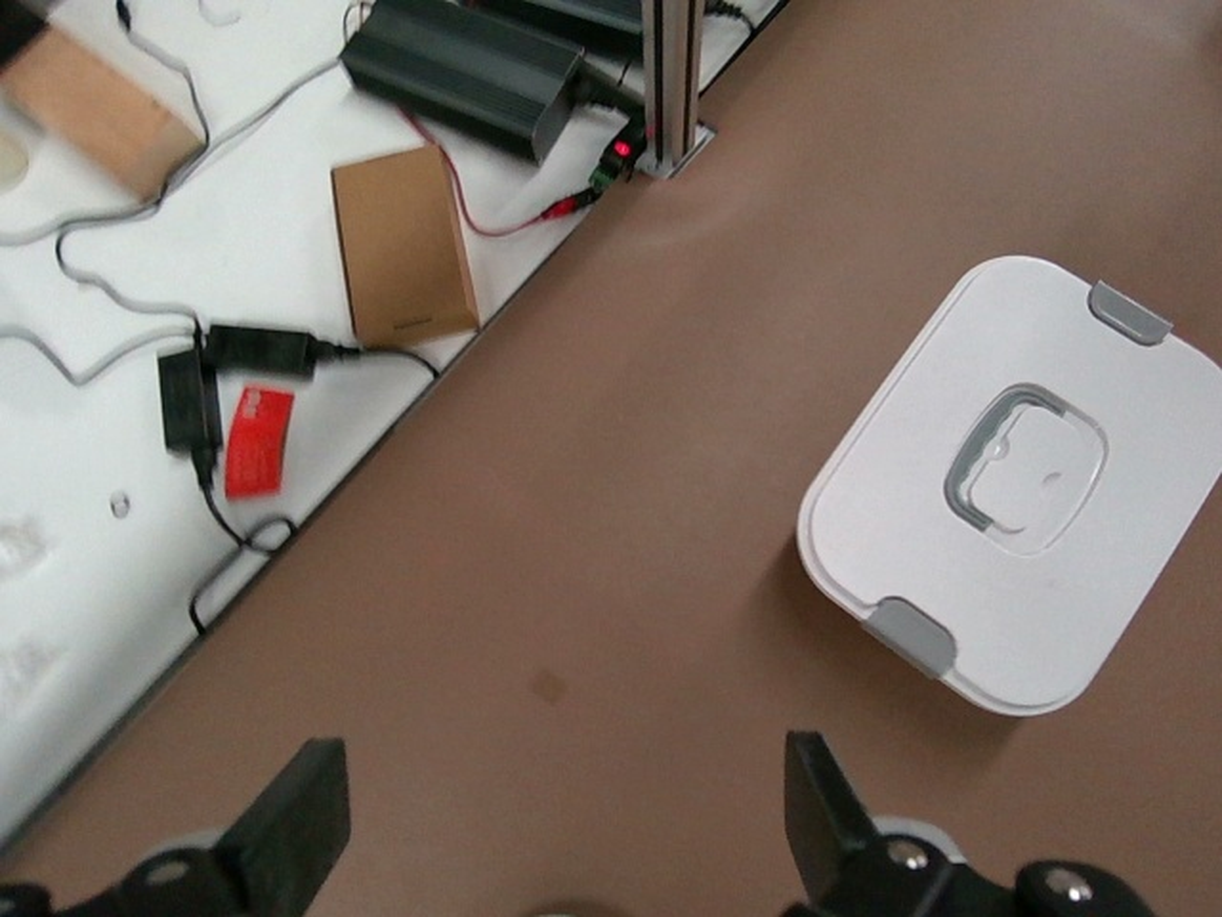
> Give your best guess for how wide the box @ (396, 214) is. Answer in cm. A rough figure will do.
12cm
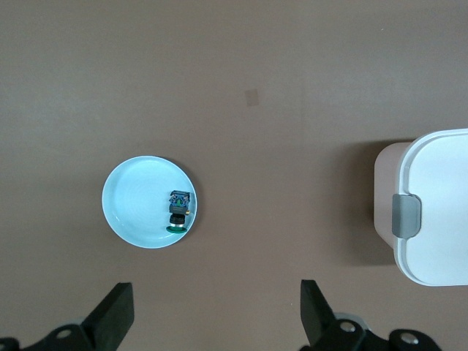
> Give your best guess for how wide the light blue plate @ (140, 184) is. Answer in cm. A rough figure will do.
18cm
